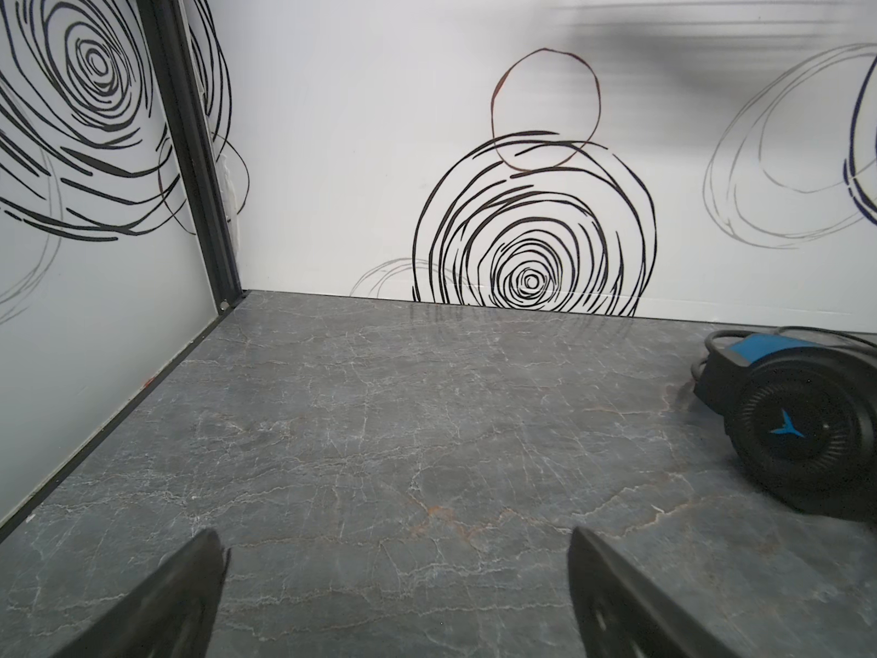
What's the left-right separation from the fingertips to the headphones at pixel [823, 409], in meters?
Something like 0.27 meters right.
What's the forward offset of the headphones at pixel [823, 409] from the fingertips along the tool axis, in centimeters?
It's 12 centimeters.
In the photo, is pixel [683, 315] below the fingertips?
No.
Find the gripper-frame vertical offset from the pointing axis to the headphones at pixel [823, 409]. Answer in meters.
It's 0.05 meters down.
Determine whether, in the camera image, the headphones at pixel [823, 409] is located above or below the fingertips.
In the camera image, the headphones at pixel [823, 409] is above the fingertips.
